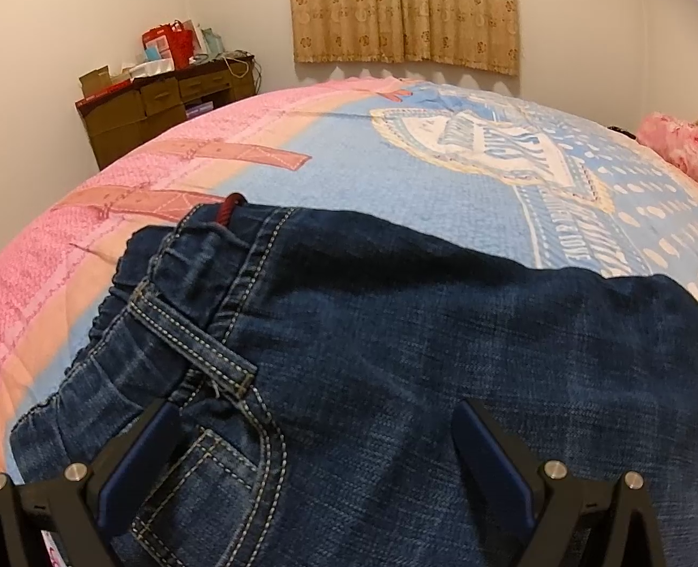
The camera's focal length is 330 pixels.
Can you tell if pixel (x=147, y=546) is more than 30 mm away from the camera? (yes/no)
Yes

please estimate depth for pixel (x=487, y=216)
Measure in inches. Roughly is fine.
About 9 in

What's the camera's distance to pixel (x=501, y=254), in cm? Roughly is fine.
About 19 cm

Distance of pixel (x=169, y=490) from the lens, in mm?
About 84 mm

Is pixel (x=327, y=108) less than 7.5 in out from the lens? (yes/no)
No

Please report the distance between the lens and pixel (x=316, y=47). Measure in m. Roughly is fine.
About 1.79 m

